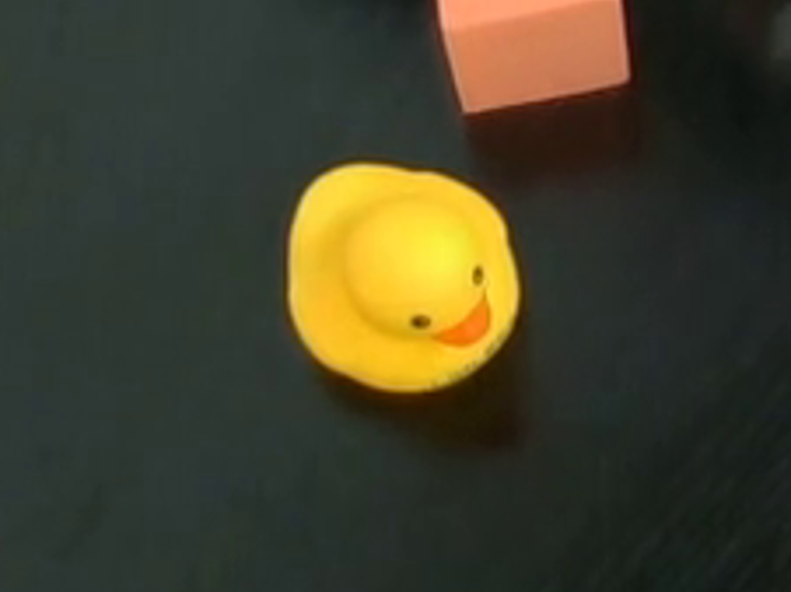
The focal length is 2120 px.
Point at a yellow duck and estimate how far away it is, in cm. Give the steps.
Pixel: (404, 271)
Endpoints: (292, 278), (516, 278)
Size in the image = 516 − 292 = 224 px
Actual size ≈ 5.0 cm
Distance = focal length × actual size / size in the image = 2120 × 5.0 / 224 = 47.3 cm
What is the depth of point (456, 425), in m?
0.467
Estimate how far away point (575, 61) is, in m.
0.482
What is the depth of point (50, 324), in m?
0.505
